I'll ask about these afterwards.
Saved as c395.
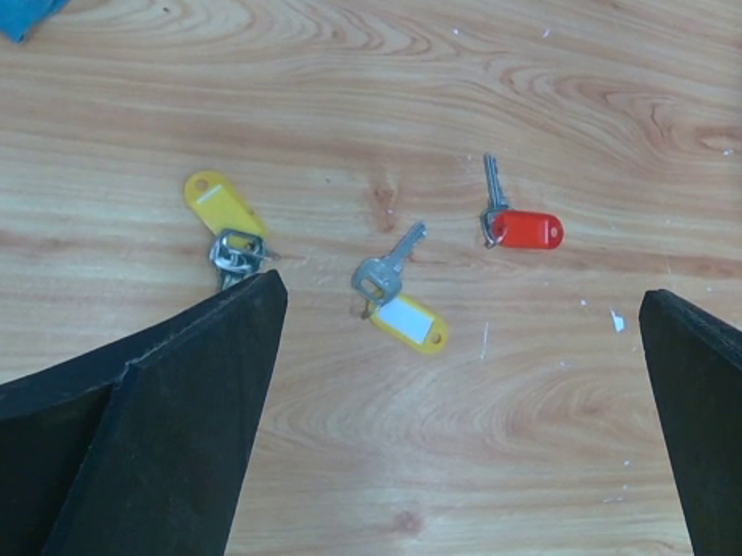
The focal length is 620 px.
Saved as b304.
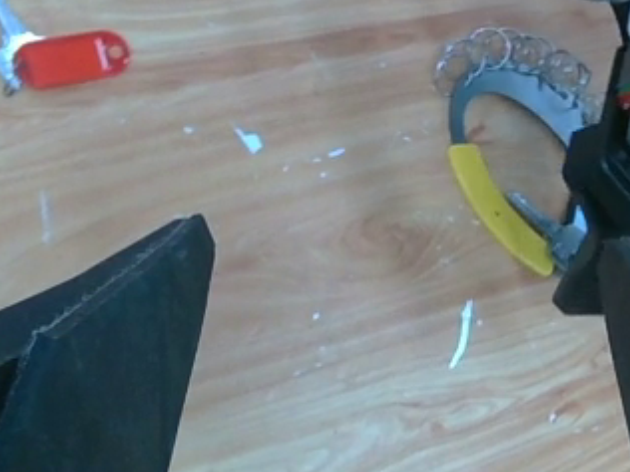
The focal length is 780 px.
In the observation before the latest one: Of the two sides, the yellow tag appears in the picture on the left.
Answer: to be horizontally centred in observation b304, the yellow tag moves left.
